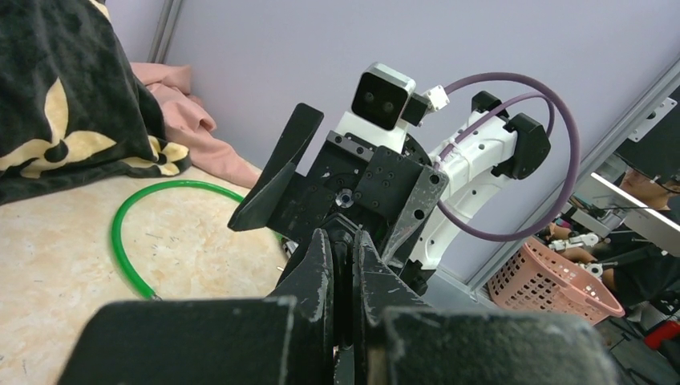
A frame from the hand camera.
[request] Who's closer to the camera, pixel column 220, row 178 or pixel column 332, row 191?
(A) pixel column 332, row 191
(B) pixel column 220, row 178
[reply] A
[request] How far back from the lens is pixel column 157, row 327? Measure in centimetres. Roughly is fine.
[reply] 3 centimeters
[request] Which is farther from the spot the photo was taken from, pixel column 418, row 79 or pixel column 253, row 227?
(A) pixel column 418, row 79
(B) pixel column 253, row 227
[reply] A
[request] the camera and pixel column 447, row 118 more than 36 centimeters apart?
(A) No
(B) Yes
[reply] B
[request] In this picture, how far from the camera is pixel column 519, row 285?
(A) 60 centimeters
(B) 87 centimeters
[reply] B
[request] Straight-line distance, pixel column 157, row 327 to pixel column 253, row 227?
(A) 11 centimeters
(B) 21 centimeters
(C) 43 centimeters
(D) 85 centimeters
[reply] B
